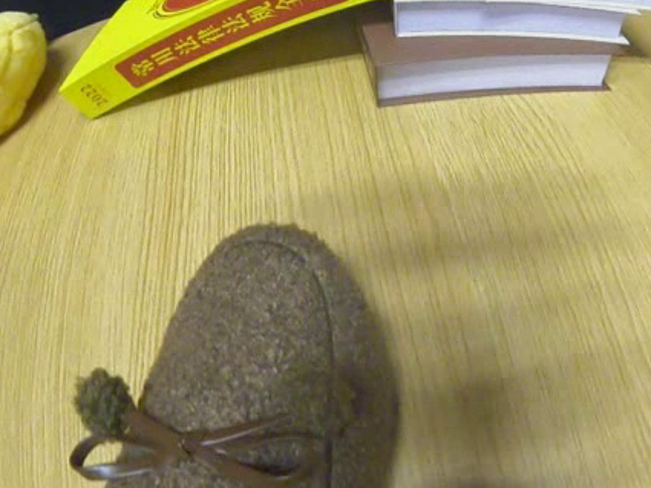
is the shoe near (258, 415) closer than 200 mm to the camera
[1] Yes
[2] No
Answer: [1] Yes
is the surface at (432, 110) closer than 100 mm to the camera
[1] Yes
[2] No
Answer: [2] No
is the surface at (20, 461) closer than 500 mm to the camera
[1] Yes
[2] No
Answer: [1] Yes
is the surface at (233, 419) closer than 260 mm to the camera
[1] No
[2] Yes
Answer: [2] Yes
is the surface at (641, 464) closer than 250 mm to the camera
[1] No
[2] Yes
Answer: [2] Yes
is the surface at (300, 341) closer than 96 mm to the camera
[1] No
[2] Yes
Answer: [1] No
